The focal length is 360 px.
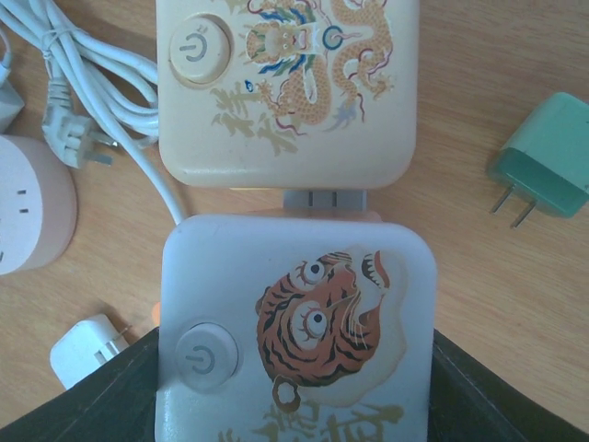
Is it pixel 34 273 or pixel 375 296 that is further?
pixel 34 273

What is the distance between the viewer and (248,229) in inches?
2.96

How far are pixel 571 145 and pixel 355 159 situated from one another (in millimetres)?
145

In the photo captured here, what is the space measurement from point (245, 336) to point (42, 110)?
282 mm

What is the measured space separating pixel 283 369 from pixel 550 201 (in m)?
0.156

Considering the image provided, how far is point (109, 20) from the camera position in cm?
24.7

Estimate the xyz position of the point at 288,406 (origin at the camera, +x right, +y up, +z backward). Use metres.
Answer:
(-0.001, -0.038, -0.073)

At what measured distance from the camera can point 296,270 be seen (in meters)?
0.072

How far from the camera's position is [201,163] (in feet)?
0.256

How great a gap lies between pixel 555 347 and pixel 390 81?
0.648 feet

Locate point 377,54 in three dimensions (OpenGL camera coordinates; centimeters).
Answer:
(1.6, 3.0, -6.7)

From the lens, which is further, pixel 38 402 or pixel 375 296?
pixel 38 402

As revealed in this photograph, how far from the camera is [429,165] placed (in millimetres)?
200

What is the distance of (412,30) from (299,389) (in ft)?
0.239

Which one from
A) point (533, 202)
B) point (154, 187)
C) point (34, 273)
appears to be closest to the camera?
point (533, 202)

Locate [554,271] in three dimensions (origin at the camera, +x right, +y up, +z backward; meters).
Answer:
(0.138, -0.028, -0.188)

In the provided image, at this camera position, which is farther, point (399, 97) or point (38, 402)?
point (38, 402)

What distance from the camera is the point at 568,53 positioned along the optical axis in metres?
0.179

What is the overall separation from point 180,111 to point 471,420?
82 mm

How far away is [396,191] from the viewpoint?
0.206m

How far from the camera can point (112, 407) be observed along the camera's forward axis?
0.063 m

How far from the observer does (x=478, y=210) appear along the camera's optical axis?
195 millimetres

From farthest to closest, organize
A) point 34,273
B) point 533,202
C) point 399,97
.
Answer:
point 34,273, point 533,202, point 399,97
